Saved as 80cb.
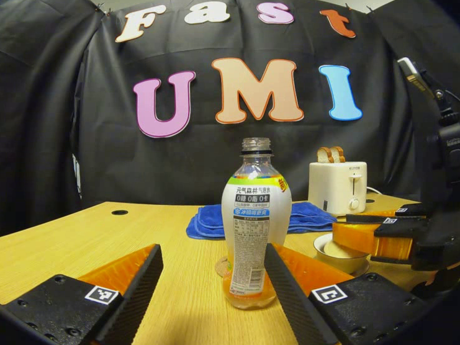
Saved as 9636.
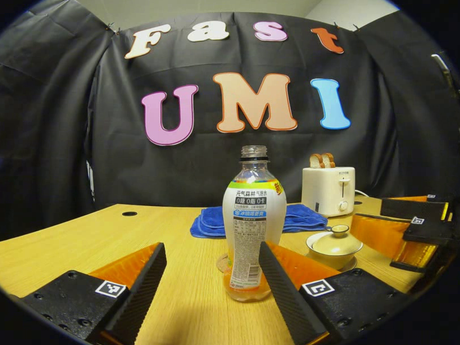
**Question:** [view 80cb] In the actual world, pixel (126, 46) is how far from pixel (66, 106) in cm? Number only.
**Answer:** 44.1

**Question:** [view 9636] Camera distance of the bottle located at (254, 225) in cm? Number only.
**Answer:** 13.8

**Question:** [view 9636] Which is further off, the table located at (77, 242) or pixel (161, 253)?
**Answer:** table located at (77, 242)

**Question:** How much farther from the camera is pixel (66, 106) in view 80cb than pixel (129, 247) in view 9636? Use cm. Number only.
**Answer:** 25.4

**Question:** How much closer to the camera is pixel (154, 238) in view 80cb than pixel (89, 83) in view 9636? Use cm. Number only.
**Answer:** 18.1

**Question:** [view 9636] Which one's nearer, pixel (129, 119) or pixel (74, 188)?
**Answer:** pixel (74, 188)

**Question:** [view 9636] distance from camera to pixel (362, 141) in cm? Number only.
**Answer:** 70.9

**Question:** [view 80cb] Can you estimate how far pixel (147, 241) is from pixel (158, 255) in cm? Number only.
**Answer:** 26.9

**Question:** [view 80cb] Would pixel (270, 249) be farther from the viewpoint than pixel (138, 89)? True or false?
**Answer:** False.

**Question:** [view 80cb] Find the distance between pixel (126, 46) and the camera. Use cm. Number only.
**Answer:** 66.5

